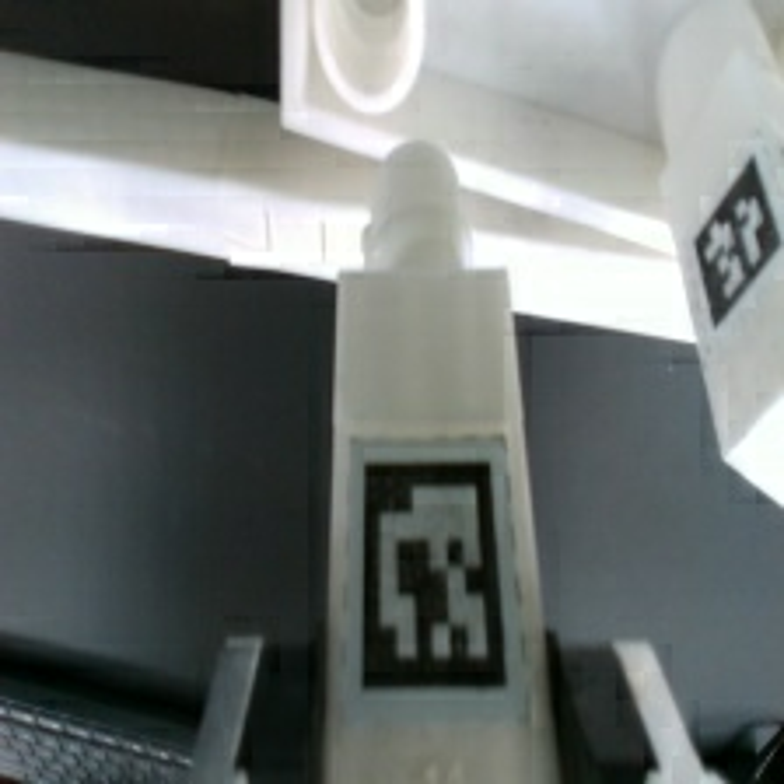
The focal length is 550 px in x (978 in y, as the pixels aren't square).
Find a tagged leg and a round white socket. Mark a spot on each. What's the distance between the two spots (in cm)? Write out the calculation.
Tagged leg: pixel (729, 229), depth ≈ 16.0 cm
Round white socket: pixel (358, 50), depth ≈ 17.8 cm
Offset across the image ≈ 11.4 cm
Depth offset = 17.8 − 16.0 = 1.8 cm
Total distance = √(offset across the image² + depth offset²) = √(11.4² + 1.8²) = 11.5 cm
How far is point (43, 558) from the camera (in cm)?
36.5
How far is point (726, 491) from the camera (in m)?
0.291
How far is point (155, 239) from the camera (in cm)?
19.6
